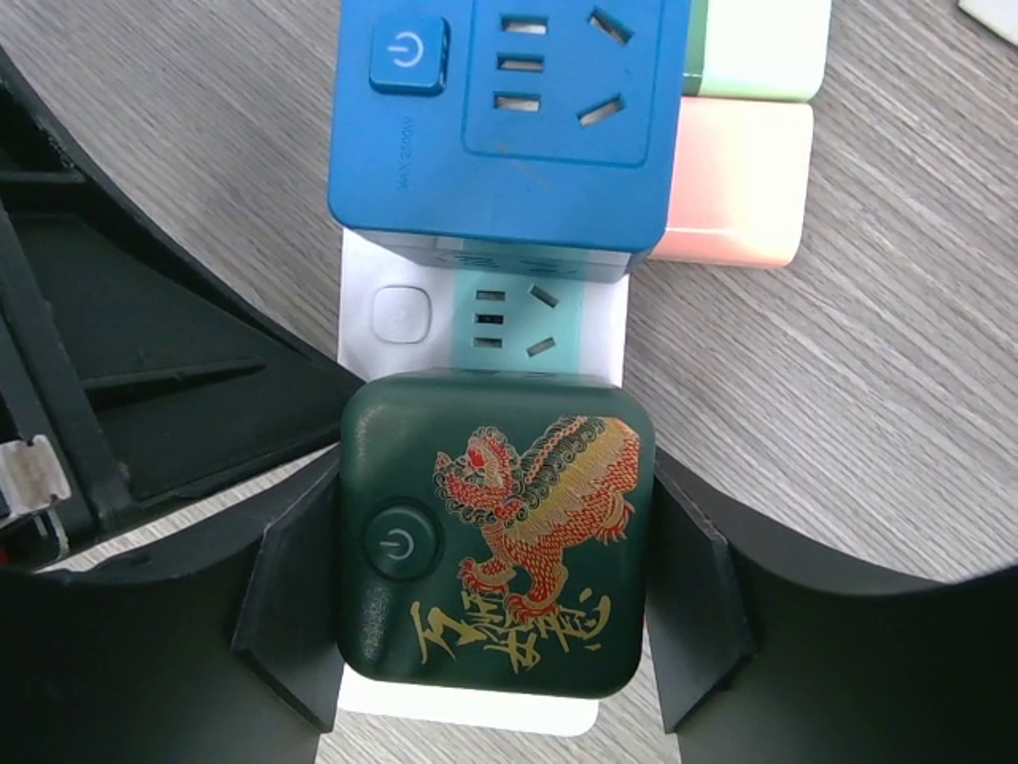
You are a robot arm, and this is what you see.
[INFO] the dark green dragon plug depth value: 10.7 cm.
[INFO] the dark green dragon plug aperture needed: 5.2 cm.
